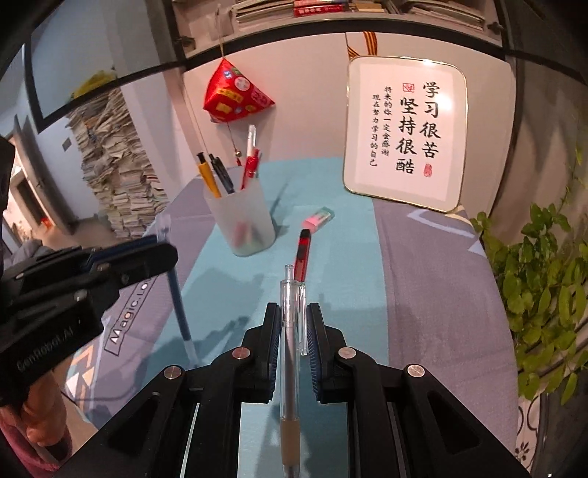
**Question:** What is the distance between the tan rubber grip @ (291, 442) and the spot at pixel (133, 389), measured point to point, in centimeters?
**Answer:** 20.7 cm

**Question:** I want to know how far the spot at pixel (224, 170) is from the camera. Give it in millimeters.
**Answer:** 266 mm

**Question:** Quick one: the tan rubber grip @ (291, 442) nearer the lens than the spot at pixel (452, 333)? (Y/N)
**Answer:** Y

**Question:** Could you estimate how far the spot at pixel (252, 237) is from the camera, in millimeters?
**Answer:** 277 mm

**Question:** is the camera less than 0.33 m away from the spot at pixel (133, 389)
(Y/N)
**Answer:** Y

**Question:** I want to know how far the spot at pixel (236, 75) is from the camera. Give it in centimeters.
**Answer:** 45.1 cm

